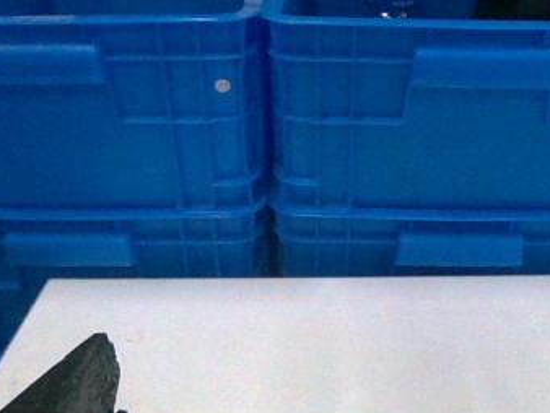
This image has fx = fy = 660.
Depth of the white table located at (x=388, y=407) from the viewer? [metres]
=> 0.412
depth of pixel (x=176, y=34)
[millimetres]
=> 456
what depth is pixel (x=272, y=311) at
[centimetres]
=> 50.1
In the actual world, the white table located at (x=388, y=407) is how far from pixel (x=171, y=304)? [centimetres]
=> 19.0
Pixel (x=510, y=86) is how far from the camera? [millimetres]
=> 448
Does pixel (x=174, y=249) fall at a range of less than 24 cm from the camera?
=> No.
